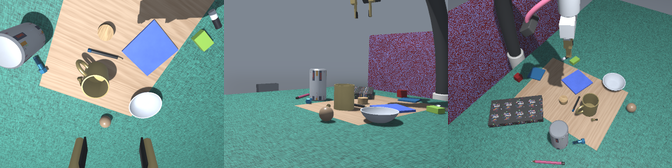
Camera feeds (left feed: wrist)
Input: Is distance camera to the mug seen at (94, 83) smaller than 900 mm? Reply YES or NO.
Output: YES
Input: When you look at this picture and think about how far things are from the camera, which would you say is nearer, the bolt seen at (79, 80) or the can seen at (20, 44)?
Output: The can
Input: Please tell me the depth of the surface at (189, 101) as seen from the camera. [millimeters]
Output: 505 mm
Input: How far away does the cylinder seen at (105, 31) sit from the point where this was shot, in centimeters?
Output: 35.1 cm
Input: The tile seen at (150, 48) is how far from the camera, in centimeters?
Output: 39.3 cm
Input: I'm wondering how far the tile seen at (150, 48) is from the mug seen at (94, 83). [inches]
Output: 7.2 in
